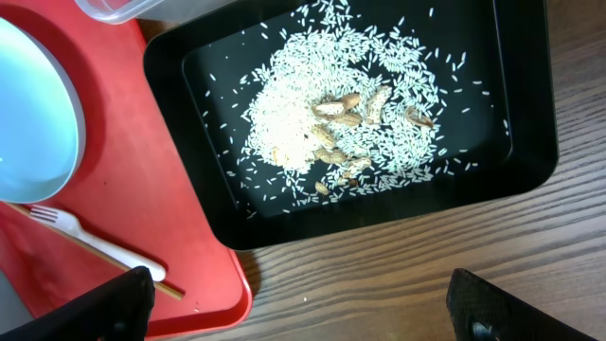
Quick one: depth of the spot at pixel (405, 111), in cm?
It's about 24.7 cm away.
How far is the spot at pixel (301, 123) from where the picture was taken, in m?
Roughly 0.258 m from the viewpoint.
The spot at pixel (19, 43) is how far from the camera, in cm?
Maybe 27.5 cm.
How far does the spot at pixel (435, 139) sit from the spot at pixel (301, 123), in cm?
About 11.1 cm apart.
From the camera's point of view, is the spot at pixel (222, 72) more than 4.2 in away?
yes
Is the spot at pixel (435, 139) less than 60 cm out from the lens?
yes
